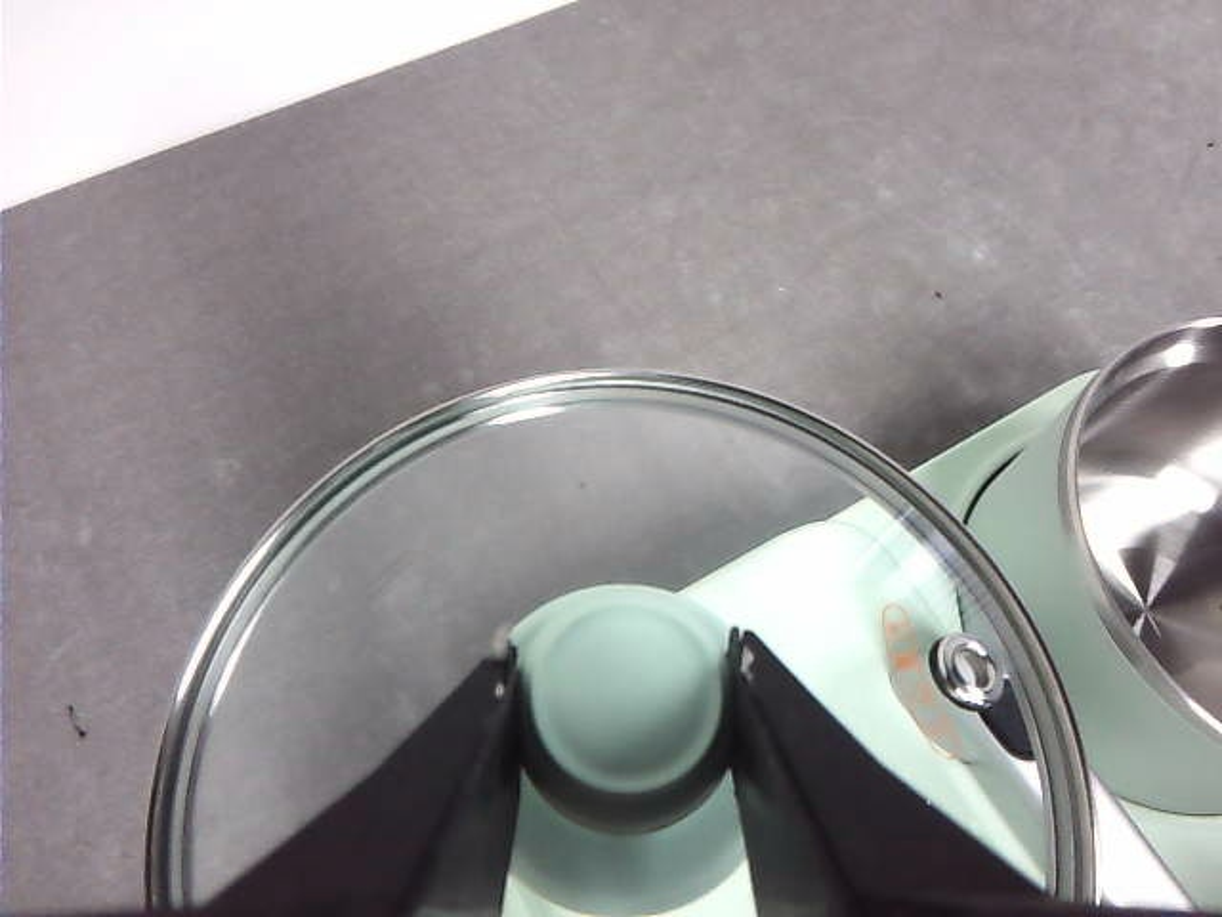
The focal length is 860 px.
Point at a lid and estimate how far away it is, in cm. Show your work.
Pixel: (821, 568)
Edges: (201, 639), (1033, 632)
Apparent size = √((1033 - 201)² + (639 - 632)²) = 832 px
Real size ≈ 14.6 cm
Depth = focal length × real size / apparent size = 860 × 14.6 / 832 = 15.1 cm
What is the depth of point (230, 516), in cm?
39.5
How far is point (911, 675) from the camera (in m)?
0.163
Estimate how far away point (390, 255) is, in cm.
46.2
